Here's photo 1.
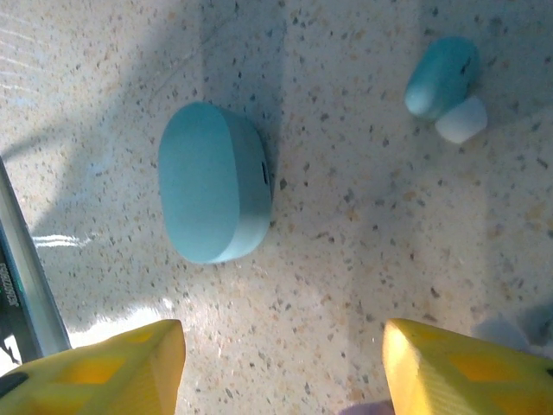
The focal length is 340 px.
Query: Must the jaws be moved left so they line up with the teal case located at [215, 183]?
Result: yes
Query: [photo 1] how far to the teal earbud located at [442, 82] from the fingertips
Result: roughly 7.9 cm
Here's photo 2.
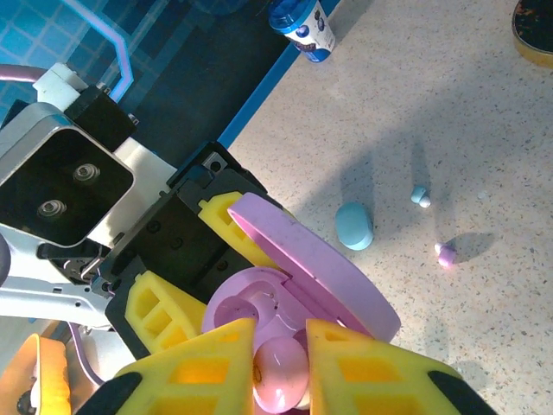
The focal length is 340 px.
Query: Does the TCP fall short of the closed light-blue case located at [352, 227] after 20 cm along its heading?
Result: yes
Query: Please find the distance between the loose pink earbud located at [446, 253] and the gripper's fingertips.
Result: roughly 29.6 cm
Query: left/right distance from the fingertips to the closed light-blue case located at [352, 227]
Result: 8.7 cm to the right
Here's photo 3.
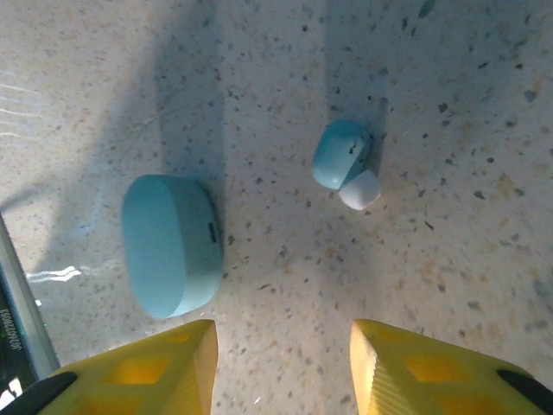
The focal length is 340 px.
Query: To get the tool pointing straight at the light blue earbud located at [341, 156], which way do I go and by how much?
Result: 1.7 cm to the right, 4.3 cm up
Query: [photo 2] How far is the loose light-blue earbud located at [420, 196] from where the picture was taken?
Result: roughly 38.0 cm
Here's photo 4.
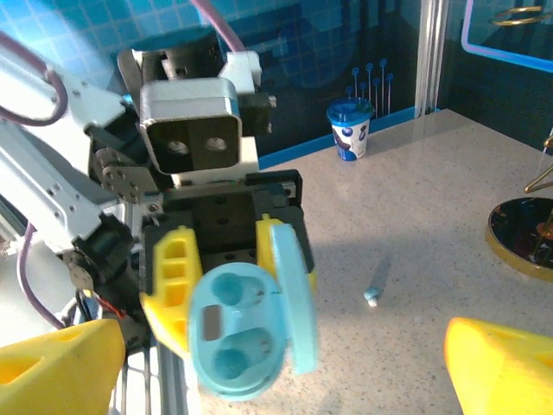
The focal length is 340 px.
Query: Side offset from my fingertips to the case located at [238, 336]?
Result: 1.7 cm to the left
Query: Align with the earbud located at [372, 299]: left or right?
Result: right
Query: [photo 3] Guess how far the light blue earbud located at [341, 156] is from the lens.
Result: roughly 9.8 cm
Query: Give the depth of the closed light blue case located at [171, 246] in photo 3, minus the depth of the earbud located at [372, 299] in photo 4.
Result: -31.8 cm
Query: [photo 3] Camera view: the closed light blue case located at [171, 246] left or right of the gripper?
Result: left
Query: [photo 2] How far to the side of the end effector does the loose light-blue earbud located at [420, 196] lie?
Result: 15.8 cm to the right
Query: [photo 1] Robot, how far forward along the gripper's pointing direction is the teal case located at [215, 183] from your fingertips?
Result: roughly 3.9 cm
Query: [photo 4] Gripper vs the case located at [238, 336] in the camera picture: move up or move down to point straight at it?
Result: down
